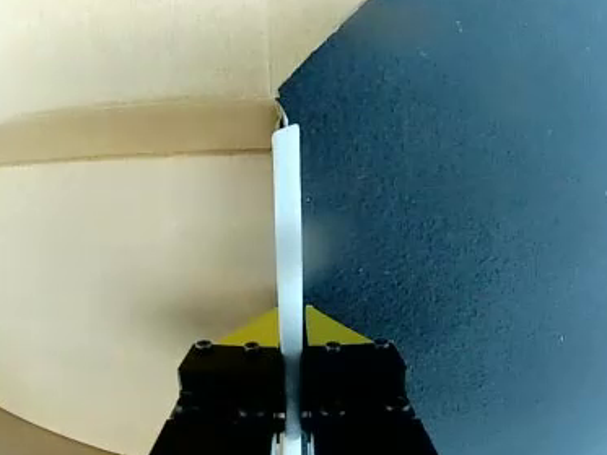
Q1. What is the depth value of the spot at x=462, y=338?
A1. Approximately 11.5 centimeters

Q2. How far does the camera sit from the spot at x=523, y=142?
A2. Approximately 10.7 centimeters

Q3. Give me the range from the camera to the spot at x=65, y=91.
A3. Approximately 9.3 centimeters

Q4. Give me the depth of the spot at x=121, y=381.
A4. Approximately 11.1 centimeters

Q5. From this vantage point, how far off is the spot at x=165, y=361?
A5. Approximately 11.1 centimeters

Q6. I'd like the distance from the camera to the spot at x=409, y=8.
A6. Approximately 10.1 centimeters

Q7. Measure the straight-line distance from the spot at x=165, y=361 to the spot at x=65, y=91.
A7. Approximately 10.3 centimeters

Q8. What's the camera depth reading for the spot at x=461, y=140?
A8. Approximately 10.7 centimeters

